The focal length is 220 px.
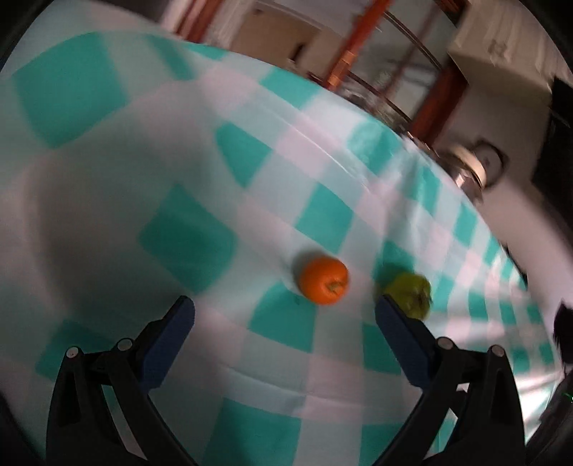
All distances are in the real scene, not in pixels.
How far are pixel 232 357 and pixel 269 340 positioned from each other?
0.034 m

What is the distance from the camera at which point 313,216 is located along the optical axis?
22.4 cm

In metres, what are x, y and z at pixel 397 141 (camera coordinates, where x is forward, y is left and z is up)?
(0.217, -0.132, 0.111)

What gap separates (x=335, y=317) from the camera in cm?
20.4

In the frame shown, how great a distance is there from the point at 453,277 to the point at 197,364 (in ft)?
1.153

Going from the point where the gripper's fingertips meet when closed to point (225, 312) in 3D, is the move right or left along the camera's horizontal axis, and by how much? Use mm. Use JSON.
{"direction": "left", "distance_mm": 43}

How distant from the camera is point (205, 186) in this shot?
13.9 centimetres

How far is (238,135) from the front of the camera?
0.198m

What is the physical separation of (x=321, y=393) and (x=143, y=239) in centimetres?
15.9

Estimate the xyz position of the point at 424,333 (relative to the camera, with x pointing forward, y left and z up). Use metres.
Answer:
(0.072, -0.058, -0.040)

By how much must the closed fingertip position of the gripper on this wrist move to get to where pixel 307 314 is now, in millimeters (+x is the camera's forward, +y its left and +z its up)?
(62, -21, -36)

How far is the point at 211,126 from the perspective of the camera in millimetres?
166

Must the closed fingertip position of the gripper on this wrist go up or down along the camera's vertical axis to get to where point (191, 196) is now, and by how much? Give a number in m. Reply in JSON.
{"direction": "up", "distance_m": 0.058}

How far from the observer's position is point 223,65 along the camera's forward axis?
181 millimetres

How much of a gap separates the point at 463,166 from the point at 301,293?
92.7cm

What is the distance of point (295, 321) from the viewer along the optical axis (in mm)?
180

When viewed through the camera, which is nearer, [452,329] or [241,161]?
[241,161]

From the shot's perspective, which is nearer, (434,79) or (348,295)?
(348,295)

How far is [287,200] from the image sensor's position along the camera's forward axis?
21.6 cm

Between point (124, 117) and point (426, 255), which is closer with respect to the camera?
point (124, 117)

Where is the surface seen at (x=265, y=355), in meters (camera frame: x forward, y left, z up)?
(0.145, 0.014, -0.087)

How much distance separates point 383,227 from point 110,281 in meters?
0.272

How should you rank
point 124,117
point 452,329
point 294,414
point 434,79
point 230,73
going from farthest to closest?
point 434,79
point 452,329
point 230,73
point 294,414
point 124,117

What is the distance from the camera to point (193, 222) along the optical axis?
11.7cm

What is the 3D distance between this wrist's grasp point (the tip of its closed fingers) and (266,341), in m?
0.053

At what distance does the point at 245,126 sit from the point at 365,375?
0.266 m

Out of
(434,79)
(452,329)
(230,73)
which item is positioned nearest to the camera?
(230,73)
